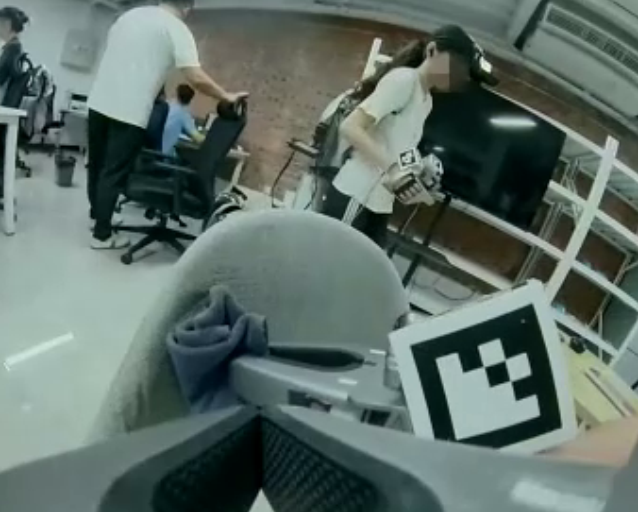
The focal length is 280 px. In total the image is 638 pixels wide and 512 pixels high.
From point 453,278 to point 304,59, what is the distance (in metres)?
2.709

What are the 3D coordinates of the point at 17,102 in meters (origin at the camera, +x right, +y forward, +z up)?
(-1.766, 1.022, 0.996)

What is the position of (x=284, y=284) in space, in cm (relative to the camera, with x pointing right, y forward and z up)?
(-3.1, 25.9, -2.6)

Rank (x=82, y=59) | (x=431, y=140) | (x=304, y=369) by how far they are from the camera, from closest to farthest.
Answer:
1. (x=304, y=369)
2. (x=431, y=140)
3. (x=82, y=59)

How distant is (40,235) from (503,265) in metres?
3.676

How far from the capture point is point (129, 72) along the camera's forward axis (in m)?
1.141

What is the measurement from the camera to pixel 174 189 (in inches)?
55.96

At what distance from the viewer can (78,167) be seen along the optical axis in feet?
9.083

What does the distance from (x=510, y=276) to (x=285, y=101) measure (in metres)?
2.850

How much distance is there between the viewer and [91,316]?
0.953 m

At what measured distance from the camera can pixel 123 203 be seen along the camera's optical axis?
2140 millimetres

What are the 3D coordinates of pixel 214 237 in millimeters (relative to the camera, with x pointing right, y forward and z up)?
(-77, 200, 14)

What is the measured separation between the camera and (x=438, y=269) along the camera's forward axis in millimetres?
2792

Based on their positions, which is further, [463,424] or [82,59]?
[82,59]

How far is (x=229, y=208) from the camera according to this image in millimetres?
1931

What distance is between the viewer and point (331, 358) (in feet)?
0.660

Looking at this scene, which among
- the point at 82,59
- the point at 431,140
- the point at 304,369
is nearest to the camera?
the point at 304,369

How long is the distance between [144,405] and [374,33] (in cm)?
341.7

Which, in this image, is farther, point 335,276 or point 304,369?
point 335,276

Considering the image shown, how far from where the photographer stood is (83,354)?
78.3 cm

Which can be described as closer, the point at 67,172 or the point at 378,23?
the point at 67,172

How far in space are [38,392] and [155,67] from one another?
62.96 inches

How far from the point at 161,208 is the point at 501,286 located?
245.8cm
